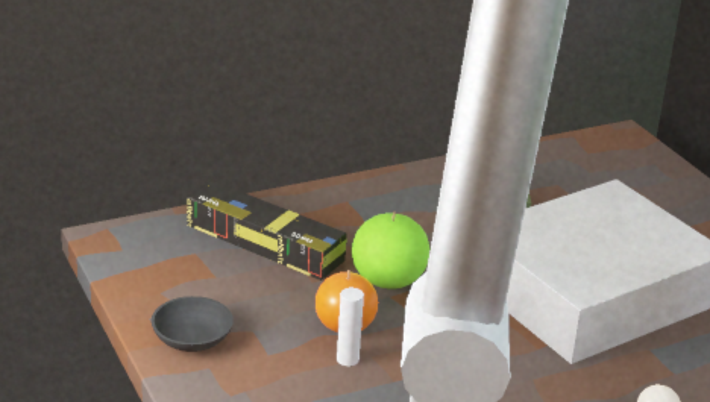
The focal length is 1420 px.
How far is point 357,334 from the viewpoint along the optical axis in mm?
1358

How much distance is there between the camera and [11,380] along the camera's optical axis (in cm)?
239.3

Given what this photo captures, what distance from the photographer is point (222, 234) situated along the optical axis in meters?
1.547

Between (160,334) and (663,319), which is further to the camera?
(663,319)

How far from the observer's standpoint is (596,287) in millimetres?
1399

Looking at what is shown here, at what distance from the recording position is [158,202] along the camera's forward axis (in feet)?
9.537

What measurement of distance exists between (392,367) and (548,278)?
0.589 ft

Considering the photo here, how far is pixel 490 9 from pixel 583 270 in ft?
1.781

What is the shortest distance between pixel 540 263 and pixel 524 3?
546 mm

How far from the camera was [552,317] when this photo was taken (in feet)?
4.604

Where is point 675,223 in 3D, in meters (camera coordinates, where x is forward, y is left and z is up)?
(1.511, -0.339, -0.024)

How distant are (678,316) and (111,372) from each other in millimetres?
1230

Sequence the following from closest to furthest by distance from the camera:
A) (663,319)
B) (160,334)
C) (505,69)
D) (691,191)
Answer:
(505,69) < (160,334) < (663,319) < (691,191)

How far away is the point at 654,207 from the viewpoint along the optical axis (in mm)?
1538

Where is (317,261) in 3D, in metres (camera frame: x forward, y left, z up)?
(1.486, 0.039, -0.063)

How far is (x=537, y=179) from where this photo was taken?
5.594 ft

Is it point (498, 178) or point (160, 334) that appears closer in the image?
point (498, 178)

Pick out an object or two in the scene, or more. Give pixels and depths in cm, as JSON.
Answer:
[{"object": "box", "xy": [609, 270], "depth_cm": 142.6}, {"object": "bowl", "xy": [191, 323], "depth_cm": 141.1}]
